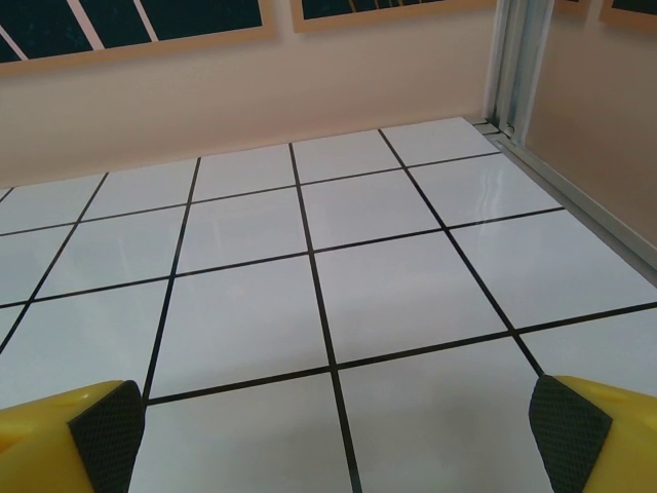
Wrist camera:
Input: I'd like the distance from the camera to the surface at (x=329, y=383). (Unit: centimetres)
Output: It's about 20.8 centimetres away.
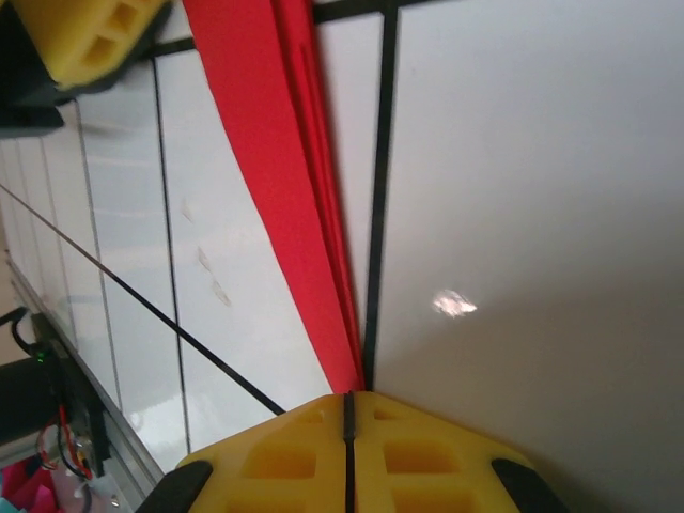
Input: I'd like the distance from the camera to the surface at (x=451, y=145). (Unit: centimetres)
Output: It's about 6.7 centimetres away.
